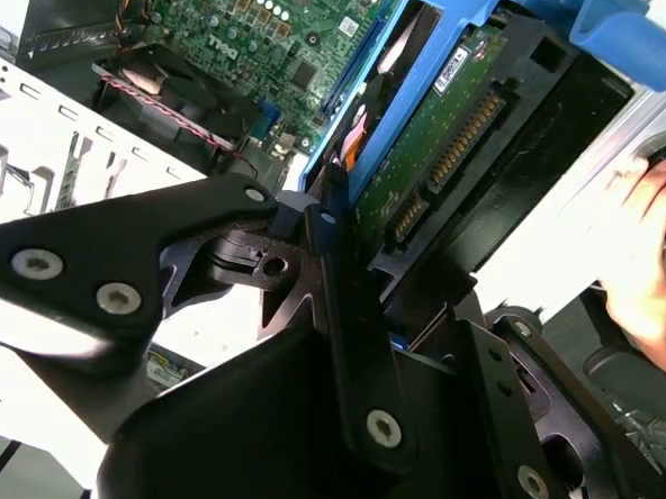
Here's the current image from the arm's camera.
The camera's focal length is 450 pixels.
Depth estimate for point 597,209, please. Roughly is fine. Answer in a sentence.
The range from the camera to point 597,209 is 43 centimeters.
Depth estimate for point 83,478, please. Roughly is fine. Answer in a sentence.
The range from the camera to point 83,478 is 7 centimeters.
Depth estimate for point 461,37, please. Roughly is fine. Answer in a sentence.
The range from the camera to point 461,37 is 12 centimeters.
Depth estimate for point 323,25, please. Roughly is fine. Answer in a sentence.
The range from the camera to point 323,25 is 36 centimeters.
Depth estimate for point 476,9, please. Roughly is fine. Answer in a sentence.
The range from the camera to point 476,9 is 11 centimeters.
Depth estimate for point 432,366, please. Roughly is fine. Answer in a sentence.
The range from the camera to point 432,366 is 10 centimeters.
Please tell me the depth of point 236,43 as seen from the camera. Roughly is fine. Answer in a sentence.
The picture puts point 236,43 at a depth of 37 centimeters.
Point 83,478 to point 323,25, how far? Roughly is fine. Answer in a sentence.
The direct distance between point 83,478 and point 323,25 works out to 37 centimeters.
